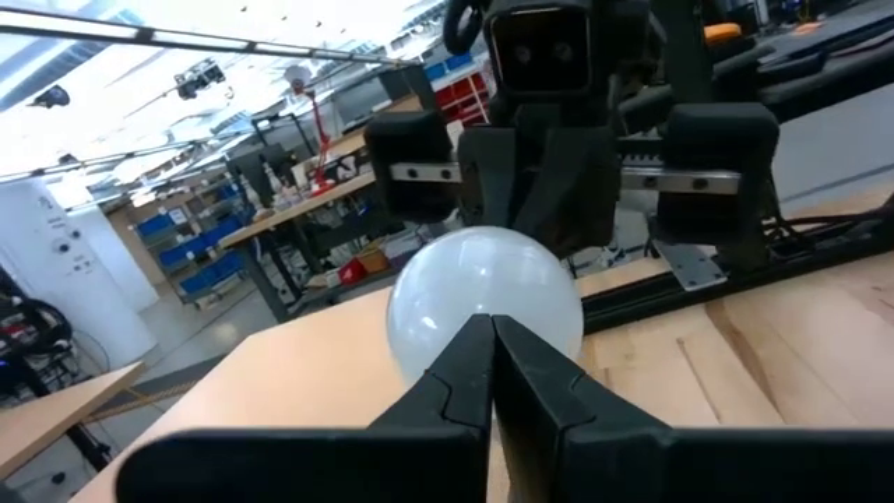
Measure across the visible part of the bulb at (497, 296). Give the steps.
Physical size ≈ 5.6 cm
Edge pixels: (387, 313), (575, 285)
Apparent size = sqrt((575 - 387)^2 + (313 - 285)^2) = 190 px
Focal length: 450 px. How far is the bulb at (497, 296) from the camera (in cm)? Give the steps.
Distance from the camera = focal length * physical size / apparent size = 450 * 5.6 / 190 = 13.3 cm
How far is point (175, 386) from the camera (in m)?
3.248
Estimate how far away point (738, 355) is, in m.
0.458
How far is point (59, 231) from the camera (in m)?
3.992
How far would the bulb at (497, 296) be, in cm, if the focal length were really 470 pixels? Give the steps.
Distance from the camera = focal length * physical size / apparent size = 470 * 5.6 / 190 = 13.9 cm
